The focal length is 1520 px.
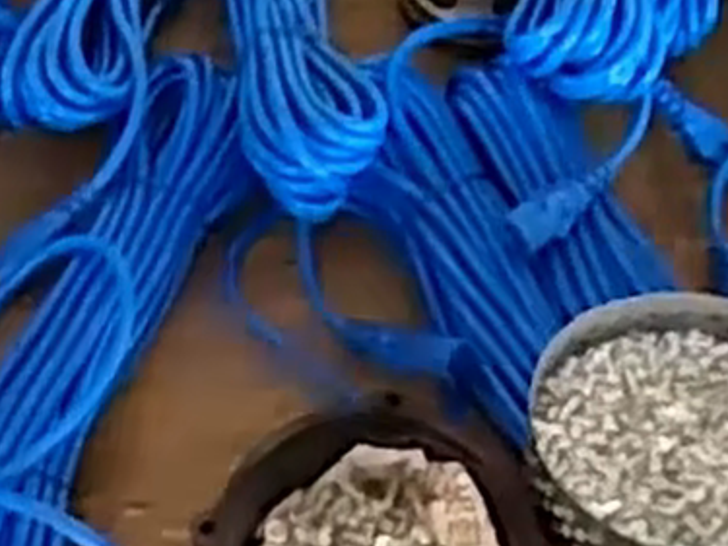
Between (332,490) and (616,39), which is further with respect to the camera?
(616,39)

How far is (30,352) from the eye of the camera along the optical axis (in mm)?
693

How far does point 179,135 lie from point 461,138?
14.6 centimetres

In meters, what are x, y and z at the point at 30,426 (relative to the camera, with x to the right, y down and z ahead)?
(-0.148, 0.068, 0.673)

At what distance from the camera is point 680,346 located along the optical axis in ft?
2.24

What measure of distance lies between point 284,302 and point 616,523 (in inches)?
8.34

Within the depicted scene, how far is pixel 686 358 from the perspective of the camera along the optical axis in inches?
26.77

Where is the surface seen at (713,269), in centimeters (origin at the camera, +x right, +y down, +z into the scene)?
(17.7, -0.2, 78.6)

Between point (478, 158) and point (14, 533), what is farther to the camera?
point (478, 158)

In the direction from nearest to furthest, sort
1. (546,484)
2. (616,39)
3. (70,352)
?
(546,484) → (70,352) → (616,39)

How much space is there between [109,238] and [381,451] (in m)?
0.18

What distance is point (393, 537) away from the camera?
0.67 meters

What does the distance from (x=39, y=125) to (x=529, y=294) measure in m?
0.27

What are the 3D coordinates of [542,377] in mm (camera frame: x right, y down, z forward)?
(76, 45, 664)

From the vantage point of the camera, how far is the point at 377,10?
0.96 m

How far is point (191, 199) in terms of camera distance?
2.509ft

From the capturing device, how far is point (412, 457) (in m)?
0.66

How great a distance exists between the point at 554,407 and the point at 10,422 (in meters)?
0.24

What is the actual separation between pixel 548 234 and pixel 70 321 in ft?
0.75

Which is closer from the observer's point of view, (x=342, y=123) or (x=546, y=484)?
(x=546, y=484)

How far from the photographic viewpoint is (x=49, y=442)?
0.67 m

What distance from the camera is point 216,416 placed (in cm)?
72.4

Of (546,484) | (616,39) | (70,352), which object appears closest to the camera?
(546,484)
